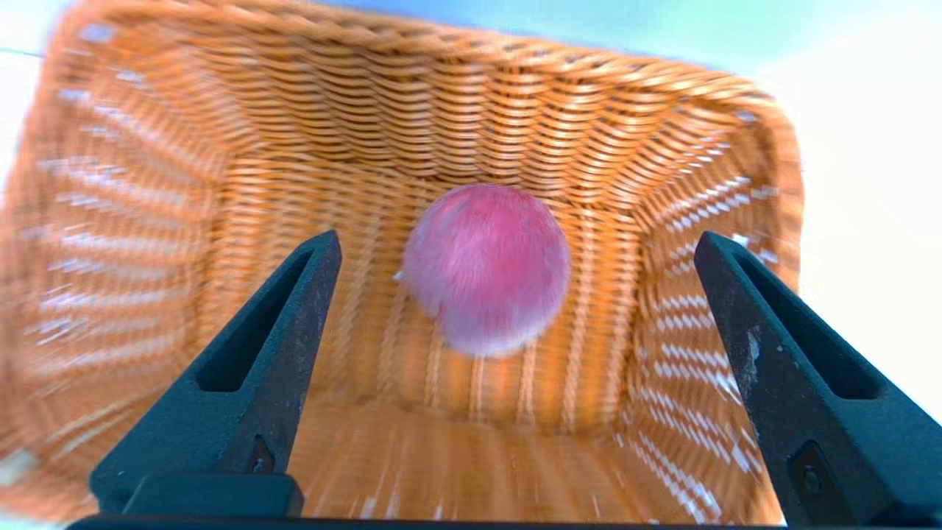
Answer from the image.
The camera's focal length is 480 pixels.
1. Find the distance between the peach at (487,269) and the camera. In centimetres, please. Leave out the unit.
18.9
2. Across, is the peach at (487,269) bigger than 12cm?
No.
